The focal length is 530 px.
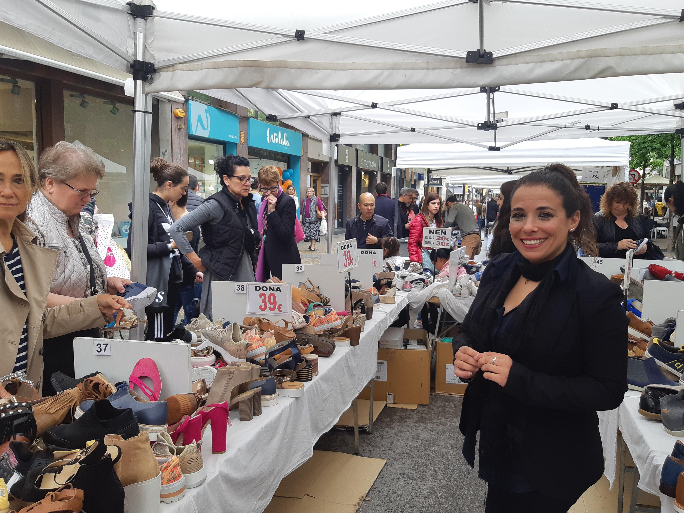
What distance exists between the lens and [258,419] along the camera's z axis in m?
2.10

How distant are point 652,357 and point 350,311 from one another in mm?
1883

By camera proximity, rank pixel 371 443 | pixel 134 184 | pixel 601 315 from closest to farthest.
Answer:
pixel 601 315 → pixel 134 184 → pixel 371 443

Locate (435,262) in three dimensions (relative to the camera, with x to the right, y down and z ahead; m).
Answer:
(1.00, 0.07, 5.70)

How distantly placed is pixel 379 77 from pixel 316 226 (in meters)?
12.1

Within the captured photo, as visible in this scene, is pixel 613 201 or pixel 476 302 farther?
pixel 613 201

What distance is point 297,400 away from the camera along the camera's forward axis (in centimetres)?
239

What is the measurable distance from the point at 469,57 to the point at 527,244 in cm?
193

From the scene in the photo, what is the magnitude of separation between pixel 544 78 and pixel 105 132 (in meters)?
6.94

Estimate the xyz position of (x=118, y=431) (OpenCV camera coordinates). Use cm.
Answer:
(-62, 49, 150)

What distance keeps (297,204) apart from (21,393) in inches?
498

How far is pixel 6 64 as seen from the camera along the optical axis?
6013mm

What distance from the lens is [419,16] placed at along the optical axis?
324 cm

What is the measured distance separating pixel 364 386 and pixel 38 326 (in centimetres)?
215

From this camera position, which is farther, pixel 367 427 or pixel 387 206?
pixel 387 206

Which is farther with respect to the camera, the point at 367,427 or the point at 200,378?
the point at 367,427

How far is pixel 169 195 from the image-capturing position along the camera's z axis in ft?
15.2

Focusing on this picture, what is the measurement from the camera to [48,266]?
2.07 metres

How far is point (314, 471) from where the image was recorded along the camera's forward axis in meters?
3.35

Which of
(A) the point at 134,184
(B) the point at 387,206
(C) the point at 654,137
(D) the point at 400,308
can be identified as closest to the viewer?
(A) the point at 134,184

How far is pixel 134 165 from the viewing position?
10.9ft

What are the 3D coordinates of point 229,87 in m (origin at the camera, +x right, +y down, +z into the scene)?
(-0.68, -1.01, 3.22)

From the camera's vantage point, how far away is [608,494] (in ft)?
10.1
